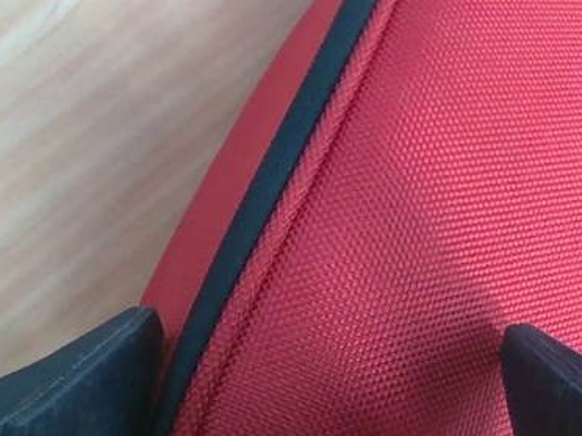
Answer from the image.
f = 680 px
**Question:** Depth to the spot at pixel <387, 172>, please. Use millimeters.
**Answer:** The spot at pixel <387, 172> sits about 142 mm away.

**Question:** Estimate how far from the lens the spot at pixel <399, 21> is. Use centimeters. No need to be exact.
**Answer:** About 15 cm.

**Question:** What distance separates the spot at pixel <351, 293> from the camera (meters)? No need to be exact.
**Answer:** Depth: 0.13 m.

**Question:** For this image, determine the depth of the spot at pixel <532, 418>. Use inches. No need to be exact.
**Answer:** Depth: 5 in.

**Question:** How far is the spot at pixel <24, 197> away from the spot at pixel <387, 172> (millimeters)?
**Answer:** Roughly 123 mm.

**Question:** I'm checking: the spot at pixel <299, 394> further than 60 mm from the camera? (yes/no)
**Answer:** yes

